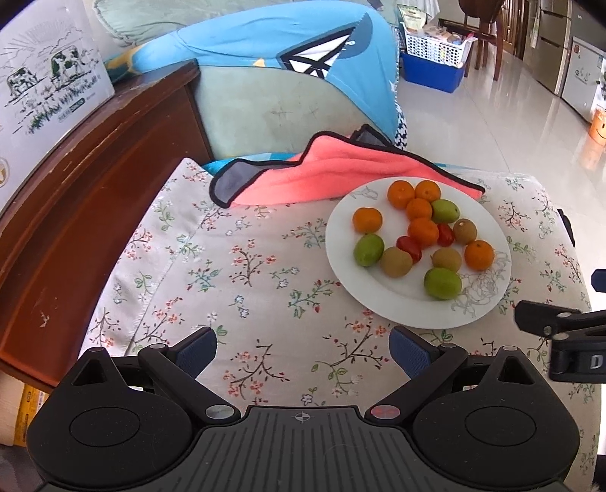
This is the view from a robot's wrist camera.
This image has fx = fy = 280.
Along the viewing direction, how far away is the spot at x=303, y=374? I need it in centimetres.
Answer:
about 22 centimetres
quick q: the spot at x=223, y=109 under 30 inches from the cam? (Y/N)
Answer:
Y
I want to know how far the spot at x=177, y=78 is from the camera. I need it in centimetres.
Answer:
about 31 centimetres
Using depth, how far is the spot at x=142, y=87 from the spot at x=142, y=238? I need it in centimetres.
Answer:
about 20 centimetres
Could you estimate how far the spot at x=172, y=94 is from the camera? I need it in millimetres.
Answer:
about 327 millimetres
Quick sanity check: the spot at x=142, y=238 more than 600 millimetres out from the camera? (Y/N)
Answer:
N
